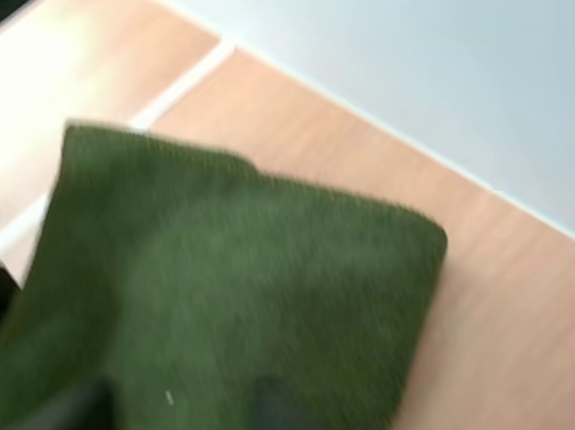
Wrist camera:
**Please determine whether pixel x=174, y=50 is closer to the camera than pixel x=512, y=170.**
No

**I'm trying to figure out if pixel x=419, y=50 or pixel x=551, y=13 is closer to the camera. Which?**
Pixel x=551, y=13

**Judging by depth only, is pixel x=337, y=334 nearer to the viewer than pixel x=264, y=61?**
Yes

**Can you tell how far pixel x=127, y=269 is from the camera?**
238 mm

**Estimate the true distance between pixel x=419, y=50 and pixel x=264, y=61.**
140 mm

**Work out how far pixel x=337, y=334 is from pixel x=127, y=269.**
102 mm

